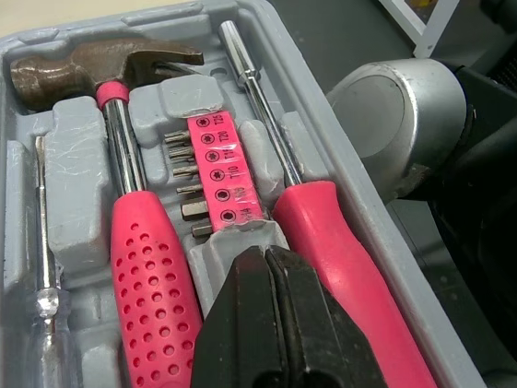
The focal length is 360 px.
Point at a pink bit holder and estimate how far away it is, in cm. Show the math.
Pixel: (218, 166)
Opposite edges: (199, 175), (246, 162)
Span in the image = sqrt((246 - 199)**2 + (175 - 162)**2) = 49 px
Physical span ~ 1.6 cm
Distance from the camera = focal length * physical span / span in the image = 360 * 1.6 / 49 = 11.8 cm
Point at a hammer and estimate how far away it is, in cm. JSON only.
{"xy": [135, 276], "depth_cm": 9.6}
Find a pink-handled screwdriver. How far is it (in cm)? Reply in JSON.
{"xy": [344, 276], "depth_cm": 9.2}
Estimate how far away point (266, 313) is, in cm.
6.5
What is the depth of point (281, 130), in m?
0.12
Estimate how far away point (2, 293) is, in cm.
9.6
